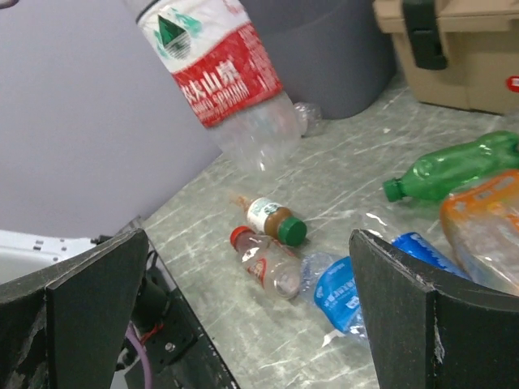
[request] What's the horizontal offset of the red-white bottle at (271, 262) from the tool tip in this view?
[reply] 17 millimeters right
[request] The red-white label at (199, 32) is on the left or the right of the end effector?
[reply] left
[request] Ignoring left-right and up-down, how far ahead of the fingers along the tool axis is the red-white label at (199, 32)?
[reply] 126 millimeters
